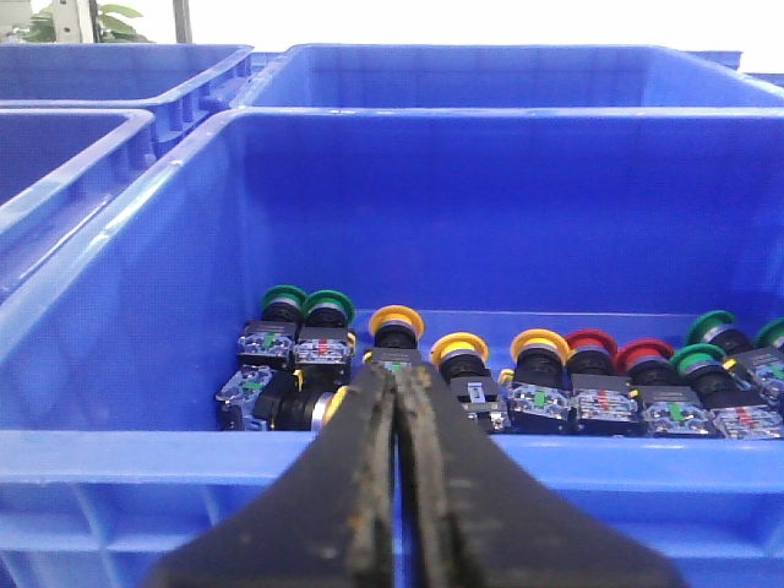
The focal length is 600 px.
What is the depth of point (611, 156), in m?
0.415
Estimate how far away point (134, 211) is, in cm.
26.0
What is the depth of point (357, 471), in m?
0.081
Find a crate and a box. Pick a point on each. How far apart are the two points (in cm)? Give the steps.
Crate: pixel (625, 223), depth ≈ 43.9 cm
Box: pixel (316, 76), depth ≈ 70.3 cm
Difference in the image plane ≈ 32.1 cm
Depth difference = 70.3 − 43.9 = 26.4 cm
Distance = √(difference in the image plane² + depth difference²) = √(32.1² + 26.4²) = 41.6 cm
